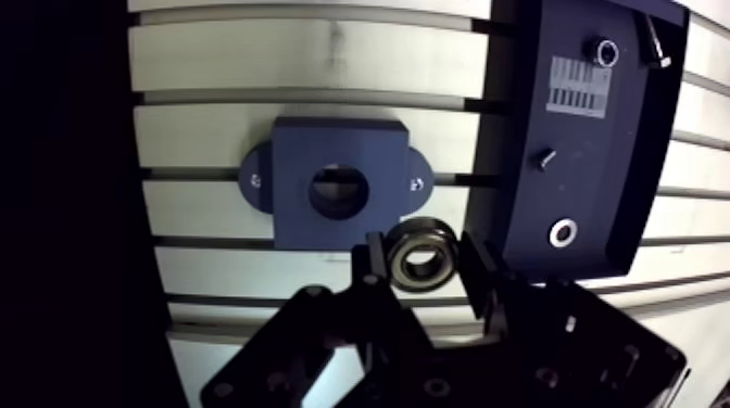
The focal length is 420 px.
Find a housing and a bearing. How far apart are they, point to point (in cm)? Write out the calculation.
Housing: pixel (294, 163), depth ≈ 22.7 cm
Bearing: pixel (422, 241), depth ≈ 17.1 cm
Gap in the image plane ≈ 7.1 cm
Depth gap = 22.7 − 17.1 = 5.6 cm
Straight-line distance = √(gap in the image plane² + depth gap²) = √(7.1² + 5.6²) = 9.0 cm
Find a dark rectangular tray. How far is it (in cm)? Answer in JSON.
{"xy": [592, 174], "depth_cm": 26.3}
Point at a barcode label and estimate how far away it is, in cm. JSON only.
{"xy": [576, 86], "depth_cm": 23.4}
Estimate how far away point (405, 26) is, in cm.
22.1
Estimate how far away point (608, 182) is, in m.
0.267
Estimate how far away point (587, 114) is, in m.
0.242
